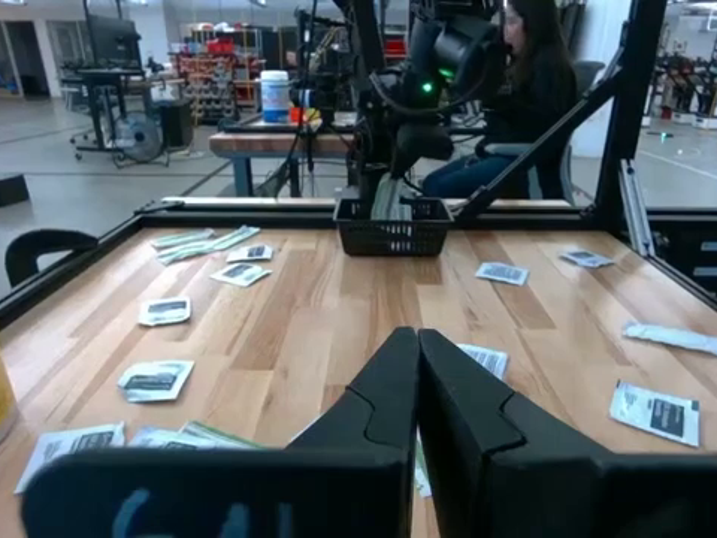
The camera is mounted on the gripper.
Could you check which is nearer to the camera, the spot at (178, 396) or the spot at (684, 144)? the spot at (178, 396)
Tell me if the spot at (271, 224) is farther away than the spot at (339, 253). yes
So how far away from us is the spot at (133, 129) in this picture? about 398.8 centimeters
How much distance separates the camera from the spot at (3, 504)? about 29.0 centimeters
